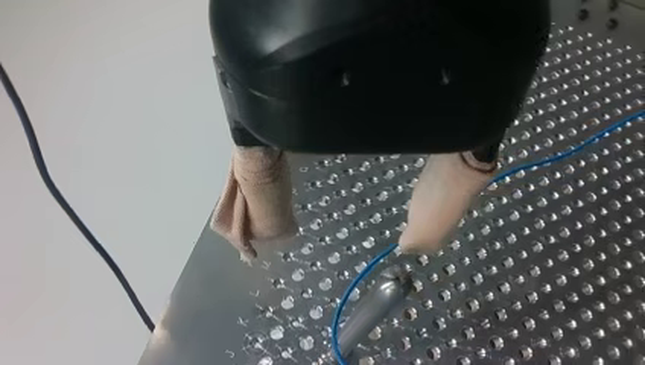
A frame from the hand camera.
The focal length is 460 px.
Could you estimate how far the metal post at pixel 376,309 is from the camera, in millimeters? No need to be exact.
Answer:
About 170 mm.
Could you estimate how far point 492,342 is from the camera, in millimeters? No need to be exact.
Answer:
About 310 mm.
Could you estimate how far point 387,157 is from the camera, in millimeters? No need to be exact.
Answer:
About 368 mm.
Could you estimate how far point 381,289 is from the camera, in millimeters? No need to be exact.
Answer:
About 157 mm.
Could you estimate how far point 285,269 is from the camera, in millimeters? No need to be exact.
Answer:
About 315 mm.
